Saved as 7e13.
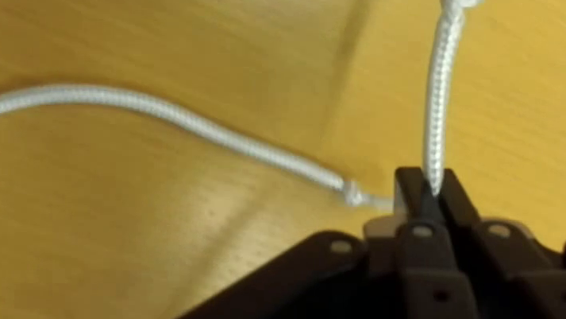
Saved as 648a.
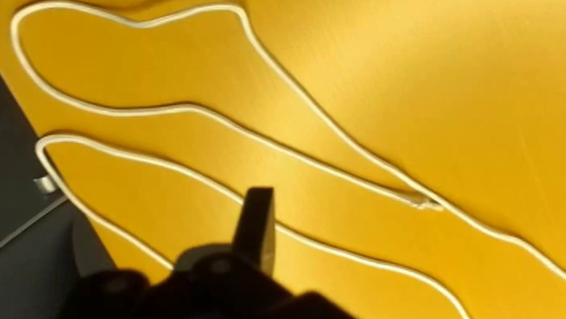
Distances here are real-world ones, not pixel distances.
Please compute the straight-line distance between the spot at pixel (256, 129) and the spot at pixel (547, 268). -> 320 millimetres
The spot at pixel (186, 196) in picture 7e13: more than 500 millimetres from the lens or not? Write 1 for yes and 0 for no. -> 0
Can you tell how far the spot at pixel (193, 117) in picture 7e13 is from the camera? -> 226 millimetres
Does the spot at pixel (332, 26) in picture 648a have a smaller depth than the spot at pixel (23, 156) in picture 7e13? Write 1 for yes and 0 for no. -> 0
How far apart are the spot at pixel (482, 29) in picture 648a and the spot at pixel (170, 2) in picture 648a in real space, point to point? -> 263 millimetres
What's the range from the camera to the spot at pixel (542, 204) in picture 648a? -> 535 millimetres
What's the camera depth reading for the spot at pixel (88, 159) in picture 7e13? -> 226 millimetres
